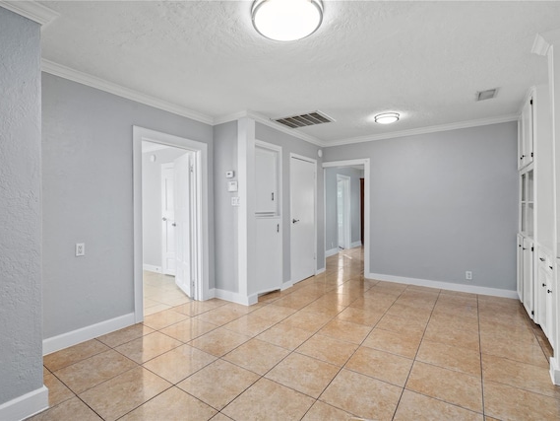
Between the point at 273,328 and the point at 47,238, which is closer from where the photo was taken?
the point at 47,238

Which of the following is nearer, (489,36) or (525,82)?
(489,36)

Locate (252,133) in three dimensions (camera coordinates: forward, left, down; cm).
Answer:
(385, 36, -99)

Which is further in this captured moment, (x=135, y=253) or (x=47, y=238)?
(x=135, y=253)

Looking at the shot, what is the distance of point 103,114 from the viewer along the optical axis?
285 cm

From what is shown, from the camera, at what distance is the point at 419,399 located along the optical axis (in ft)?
6.42

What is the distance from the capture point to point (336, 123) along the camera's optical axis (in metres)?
4.39

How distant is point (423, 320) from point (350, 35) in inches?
114

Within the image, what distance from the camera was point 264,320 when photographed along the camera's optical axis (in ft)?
10.8

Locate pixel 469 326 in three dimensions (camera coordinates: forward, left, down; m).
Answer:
(3.14, -1.95, 1.19)

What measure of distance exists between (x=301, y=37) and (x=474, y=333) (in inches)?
121

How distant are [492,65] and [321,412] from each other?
3015mm

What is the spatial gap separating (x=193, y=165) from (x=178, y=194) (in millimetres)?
630

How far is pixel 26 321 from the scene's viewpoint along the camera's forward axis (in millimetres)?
1751

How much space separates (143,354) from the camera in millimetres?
2501

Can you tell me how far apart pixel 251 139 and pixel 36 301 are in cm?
274

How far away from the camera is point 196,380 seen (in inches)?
84.3

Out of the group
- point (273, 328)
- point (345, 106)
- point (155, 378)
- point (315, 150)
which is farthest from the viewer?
point (315, 150)

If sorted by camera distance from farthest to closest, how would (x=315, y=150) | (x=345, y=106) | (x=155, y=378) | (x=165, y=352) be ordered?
(x=315, y=150), (x=345, y=106), (x=165, y=352), (x=155, y=378)

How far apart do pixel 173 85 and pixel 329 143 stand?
10.7ft

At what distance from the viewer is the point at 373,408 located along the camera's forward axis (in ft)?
6.13

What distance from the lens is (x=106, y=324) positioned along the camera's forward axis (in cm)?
286

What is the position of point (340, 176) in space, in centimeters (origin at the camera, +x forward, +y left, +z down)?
(827, -163, -92)
